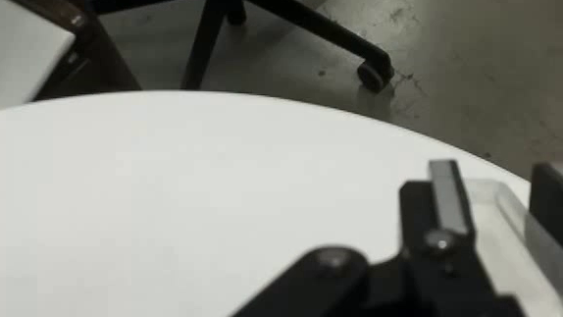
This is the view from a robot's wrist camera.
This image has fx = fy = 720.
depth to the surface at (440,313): 100 mm
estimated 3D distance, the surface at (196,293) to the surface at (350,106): 1086 mm
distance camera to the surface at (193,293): 440 mm
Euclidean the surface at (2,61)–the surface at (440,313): 793 mm
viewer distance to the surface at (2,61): 814 mm
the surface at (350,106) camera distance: 1492 mm
